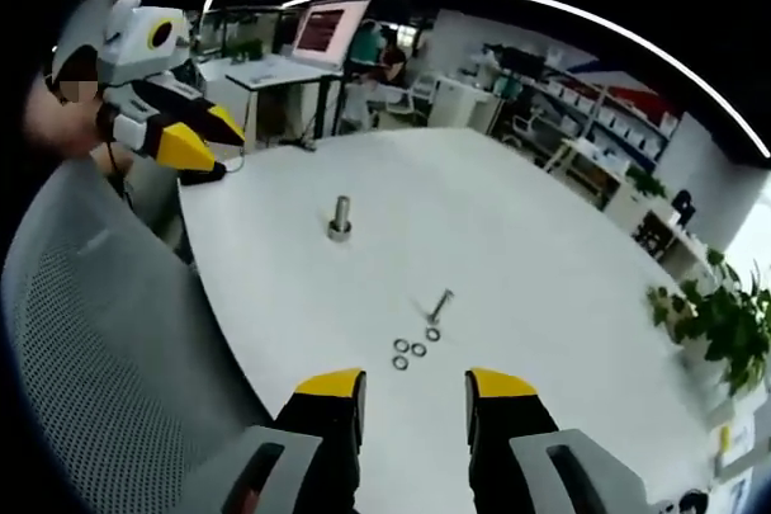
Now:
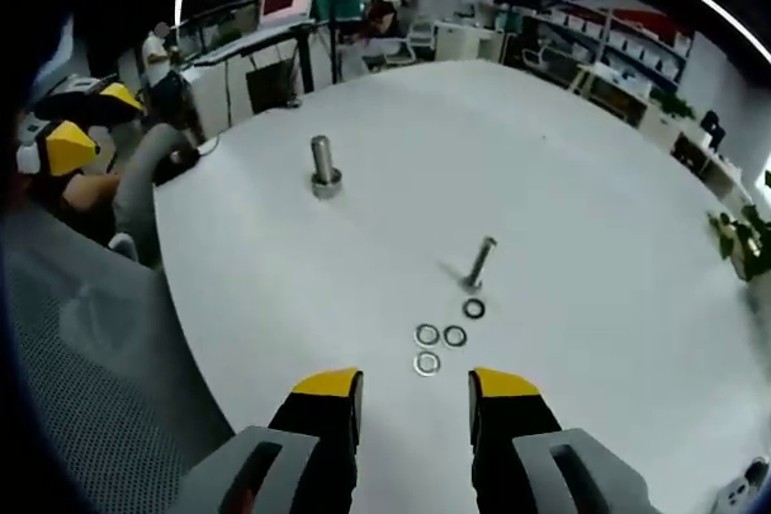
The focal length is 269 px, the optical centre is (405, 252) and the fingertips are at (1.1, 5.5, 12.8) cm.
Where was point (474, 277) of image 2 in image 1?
[435, 315]
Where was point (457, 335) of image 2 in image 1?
[420, 349]
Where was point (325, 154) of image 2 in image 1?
[344, 210]
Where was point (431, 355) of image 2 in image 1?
[403, 359]
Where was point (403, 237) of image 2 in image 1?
[391, 280]
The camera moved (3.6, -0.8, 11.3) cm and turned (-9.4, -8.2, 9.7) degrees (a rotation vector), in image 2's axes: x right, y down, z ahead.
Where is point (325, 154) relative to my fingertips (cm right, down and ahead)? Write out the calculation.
Same point in image 1: (344, 210)
Lens distortion: too large to triangulate
Depth: about 25.4 cm
Right of the camera: about -8.2 cm
Down from the camera: about -10.0 cm
From the fingertips = (right, down, depth) - fingertips = (-8.2, -10.0, 25.4) - (1.1, 5.5, 12.8) = (-9.3, -15.5, 12.6) cm
Would the fingertips close on that exact spot? no
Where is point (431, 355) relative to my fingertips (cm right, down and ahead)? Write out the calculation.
Same point in image 1: (403, 359)
Lens distortion: small
Corrected for the turn = (403, 359) rotated by (9.4, 8.2, -9.7) degrees = (455, 307)
Shift in y = 307 - 355 = -48 px
Pixels from centre = 307 - 252 = 55 px
Depth = (focal length * move down - pixels from centre * move ahead) / shift = (269 * (-0.8) - 55 * 11.3) / (-48) = (-215.2 - 621.5) / (-48) = -836.7 / (-48) = 17.4 cm
Right of the camera: about 1.8 cm
Down from the camera: about 7.1 cm
From the fingertips = (right, down, depth) - fingertips = (1.8, 7.1, 17.4) - (1.1, 5.5, 12.8) = (0.7, 1.6, 4.6) cm
Would the fingertips close on that exact spot? no
